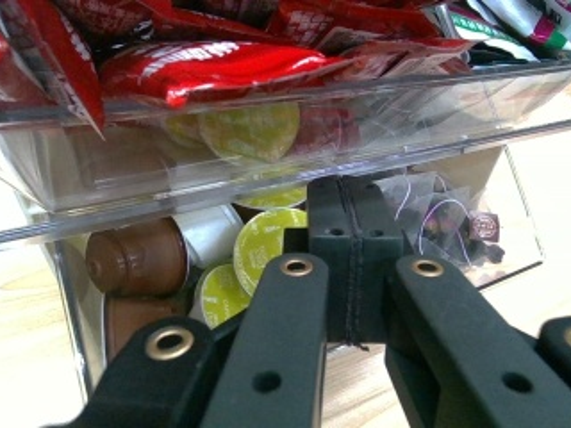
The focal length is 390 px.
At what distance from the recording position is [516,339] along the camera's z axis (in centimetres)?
5.5

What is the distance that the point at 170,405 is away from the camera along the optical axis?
0.161 feet

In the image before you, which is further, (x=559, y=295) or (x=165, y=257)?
(x=559, y=295)

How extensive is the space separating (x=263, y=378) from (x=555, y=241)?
39.5 centimetres

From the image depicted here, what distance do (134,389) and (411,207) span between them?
0.21 m

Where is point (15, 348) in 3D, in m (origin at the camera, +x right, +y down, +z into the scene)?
(-0.158, 0.079, 0.239)

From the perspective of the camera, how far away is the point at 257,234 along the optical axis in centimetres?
19.3

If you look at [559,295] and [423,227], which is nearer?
[423,227]

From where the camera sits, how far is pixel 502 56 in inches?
5.86

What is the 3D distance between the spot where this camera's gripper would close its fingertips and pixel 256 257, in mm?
86

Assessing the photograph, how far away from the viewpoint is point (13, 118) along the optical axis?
0.07 m

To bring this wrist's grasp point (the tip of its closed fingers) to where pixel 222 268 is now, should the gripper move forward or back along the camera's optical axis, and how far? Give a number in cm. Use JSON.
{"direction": "forward", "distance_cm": 9.0}

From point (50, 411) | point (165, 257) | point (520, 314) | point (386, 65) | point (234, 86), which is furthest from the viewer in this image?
point (520, 314)

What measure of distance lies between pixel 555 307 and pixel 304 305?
33.2 centimetres

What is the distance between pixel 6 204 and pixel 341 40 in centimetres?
30.4

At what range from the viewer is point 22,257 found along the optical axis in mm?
273

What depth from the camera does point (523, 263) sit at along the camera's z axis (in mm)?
233

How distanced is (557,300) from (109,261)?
339 millimetres

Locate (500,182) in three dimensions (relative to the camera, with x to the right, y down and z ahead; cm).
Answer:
(14.4, -2.1, 24.9)

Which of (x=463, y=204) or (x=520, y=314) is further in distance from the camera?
(x=520, y=314)

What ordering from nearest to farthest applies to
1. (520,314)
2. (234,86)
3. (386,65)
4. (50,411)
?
1. (234,86)
2. (386,65)
3. (50,411)
4. (520,314)

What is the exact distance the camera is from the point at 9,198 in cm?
30.0

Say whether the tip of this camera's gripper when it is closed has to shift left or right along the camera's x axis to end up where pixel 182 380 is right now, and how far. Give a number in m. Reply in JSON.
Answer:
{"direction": "left", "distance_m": 0.032}

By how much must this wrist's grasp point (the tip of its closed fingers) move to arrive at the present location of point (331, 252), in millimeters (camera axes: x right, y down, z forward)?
(-8, 7, -24)

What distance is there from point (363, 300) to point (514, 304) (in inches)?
10.99

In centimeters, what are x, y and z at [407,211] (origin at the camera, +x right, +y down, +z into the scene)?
(7.6, -0.2, 23.7)

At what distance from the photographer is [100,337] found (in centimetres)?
16.2
